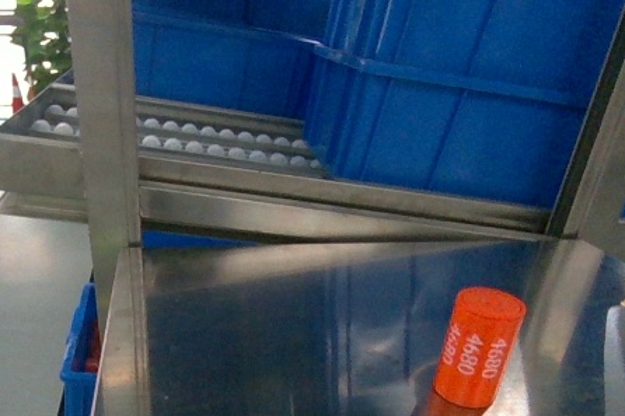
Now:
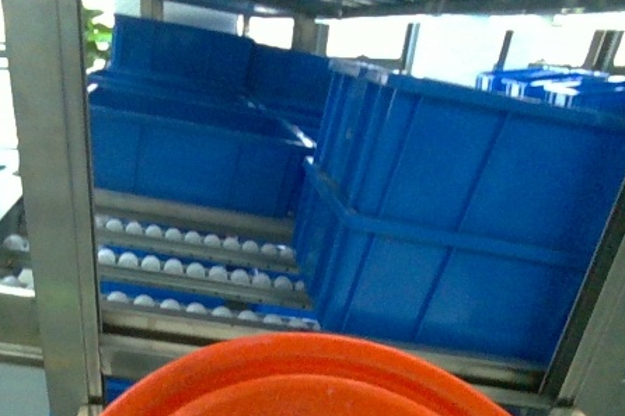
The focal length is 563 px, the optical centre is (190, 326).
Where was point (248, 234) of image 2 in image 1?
[261, 129]
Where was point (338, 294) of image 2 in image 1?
[355, 148]
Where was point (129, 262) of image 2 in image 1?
[152, 143]
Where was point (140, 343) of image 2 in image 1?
[175, 188]
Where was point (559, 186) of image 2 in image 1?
[563, 24]
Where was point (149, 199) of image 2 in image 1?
[163, 100]
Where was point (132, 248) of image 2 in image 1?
[153, 134]
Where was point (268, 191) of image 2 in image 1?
[277, 91]
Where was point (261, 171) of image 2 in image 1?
[270, 71]
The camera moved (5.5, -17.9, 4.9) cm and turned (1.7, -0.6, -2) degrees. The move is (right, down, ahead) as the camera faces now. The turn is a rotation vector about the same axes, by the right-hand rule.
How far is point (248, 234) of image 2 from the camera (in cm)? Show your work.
Match in image 1: (261, 129)
Lens distortion: small
Corrected for the turn = (261, 129) rotated by (-1.7, 0.6, 2) degrees = (273, 150)
Disparity in y = 150 - 234 = -84 px
Pixels from centre = 150 - 326 = -176 px
Depth = (focal length * move down - pixels from centre * move ahead) / disparity = (563 * (-17.9) - (-176) * 4.9) / (-84) = (-10077.7 - (-862.4)) / (-84) = -9215.3 / (-84) = 109.7 cm
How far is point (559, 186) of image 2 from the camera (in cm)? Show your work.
Match in image 1: (563, 24)
Lens distortion: too large to triangulate
Estimated depth ~ 66.0 cm
